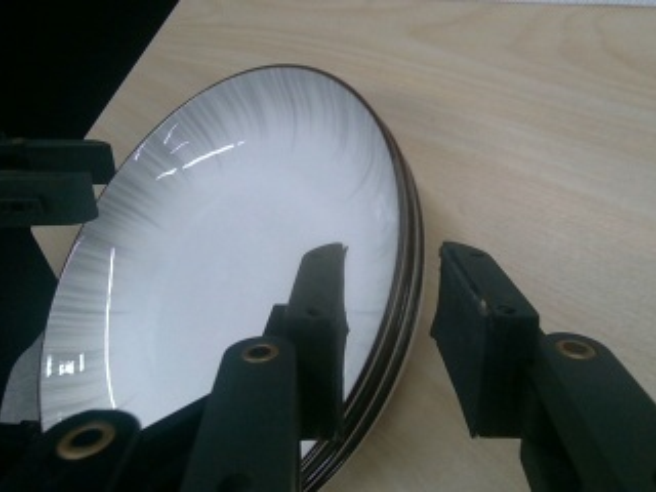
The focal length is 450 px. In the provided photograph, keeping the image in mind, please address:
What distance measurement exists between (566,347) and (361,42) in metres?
0.219

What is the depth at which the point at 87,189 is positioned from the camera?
0.679ft

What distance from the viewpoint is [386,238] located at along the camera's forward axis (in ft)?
0.511

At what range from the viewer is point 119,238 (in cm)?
23.4

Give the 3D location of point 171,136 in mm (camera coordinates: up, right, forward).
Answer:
(55, -78, 227)

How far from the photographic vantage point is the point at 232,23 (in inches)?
13.19

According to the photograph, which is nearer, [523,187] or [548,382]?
[548,382]

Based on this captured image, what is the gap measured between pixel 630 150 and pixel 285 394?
0.146m

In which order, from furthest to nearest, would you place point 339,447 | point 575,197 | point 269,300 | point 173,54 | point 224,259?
point 173,54
point 224,259
point 269,300
point 575,197
point 339,447

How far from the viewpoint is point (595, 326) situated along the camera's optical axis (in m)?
0.132

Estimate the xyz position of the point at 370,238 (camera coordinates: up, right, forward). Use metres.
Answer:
(0.003, 0.016, 0.166)

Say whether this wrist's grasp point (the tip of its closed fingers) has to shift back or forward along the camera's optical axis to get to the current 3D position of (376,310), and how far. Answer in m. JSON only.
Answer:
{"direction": "forward", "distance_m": 0.041}

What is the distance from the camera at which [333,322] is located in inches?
2.97

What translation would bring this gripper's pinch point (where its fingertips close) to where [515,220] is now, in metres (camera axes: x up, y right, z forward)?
(0.016, 0.053, 0.046)

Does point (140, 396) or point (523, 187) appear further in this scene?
point (140, 396)

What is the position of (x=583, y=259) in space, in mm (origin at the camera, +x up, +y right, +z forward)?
(-4, 83, 141)

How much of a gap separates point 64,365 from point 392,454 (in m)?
0.153

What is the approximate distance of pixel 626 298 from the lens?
0.130 meters

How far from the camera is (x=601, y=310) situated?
0.132 metres

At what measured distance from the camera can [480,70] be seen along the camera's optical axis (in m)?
0.191

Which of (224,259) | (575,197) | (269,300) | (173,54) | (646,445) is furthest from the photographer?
(173,54)

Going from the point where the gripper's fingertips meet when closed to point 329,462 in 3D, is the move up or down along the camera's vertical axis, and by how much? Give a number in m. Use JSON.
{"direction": "down", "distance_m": 0.047}

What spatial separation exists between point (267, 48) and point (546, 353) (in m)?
0.283

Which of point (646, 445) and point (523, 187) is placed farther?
point (523, 187)

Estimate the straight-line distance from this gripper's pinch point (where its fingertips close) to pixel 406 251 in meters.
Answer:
0.017

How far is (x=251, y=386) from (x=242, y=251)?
15.3 centimetres

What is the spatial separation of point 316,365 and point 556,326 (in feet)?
0.321
